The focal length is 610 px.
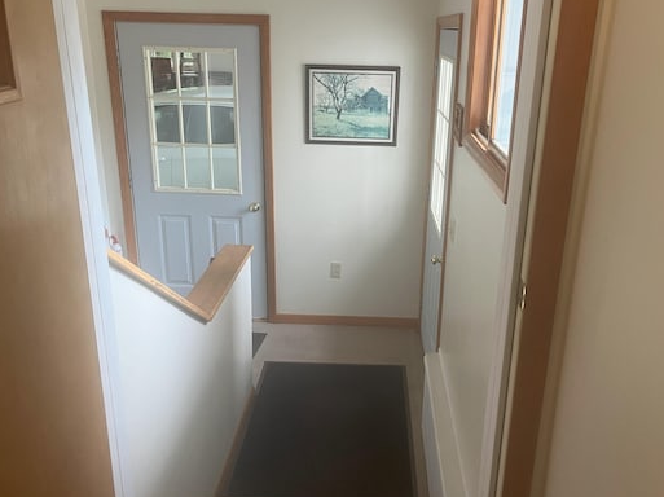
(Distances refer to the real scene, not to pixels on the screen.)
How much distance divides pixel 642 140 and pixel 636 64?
12cm

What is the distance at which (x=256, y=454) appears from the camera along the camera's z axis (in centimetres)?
296

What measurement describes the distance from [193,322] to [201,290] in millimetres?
344

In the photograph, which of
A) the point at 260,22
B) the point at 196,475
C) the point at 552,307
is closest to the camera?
the point at 552,307

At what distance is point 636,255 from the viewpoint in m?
0.87

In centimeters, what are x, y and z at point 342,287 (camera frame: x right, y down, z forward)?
(7, 26, 407)

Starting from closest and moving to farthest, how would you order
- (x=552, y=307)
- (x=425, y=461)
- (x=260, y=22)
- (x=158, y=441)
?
1. (x=552, y=307)
2. (x=158, y=441)
3. (x=425, y=461)
4. (x=260, y=22)

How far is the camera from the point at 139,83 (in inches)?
146

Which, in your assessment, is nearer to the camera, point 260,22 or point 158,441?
point 158,441

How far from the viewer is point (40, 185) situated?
1018 millimetres

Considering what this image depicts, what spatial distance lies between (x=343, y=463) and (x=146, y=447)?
1.38 meters

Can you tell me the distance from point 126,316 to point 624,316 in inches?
45.6

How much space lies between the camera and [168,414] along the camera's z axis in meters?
1.93

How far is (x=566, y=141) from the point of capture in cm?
107

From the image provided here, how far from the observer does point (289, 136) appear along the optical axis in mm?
3735

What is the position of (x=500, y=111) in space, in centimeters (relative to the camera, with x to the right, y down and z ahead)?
(57, -46, 204)

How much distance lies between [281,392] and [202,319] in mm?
1352

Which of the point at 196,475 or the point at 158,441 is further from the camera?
the point at 196,475

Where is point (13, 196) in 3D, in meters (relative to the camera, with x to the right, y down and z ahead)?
(-0.48, -0.08, 0.93)

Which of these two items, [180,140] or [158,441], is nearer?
[158,441]

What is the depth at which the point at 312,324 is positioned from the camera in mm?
4171

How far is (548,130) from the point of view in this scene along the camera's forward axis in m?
1.07

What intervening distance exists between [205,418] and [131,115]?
2.14 meters
